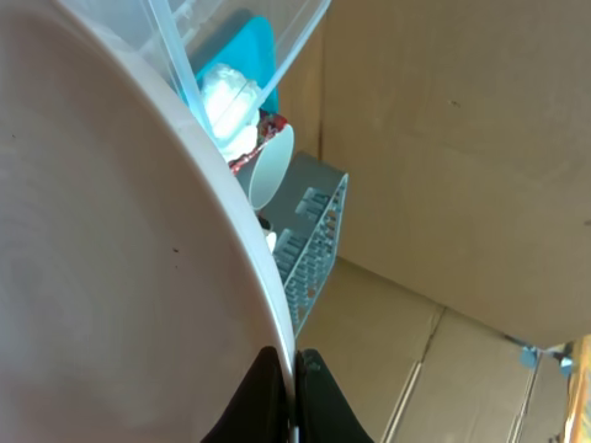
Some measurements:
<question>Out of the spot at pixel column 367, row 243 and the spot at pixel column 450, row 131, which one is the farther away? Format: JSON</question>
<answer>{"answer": "spot at pixel column 367, row 243"}</answer>
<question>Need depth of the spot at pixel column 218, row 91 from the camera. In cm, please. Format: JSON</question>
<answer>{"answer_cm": 37}</answer>
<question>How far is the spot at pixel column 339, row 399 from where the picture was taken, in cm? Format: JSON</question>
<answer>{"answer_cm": 7}</answer>
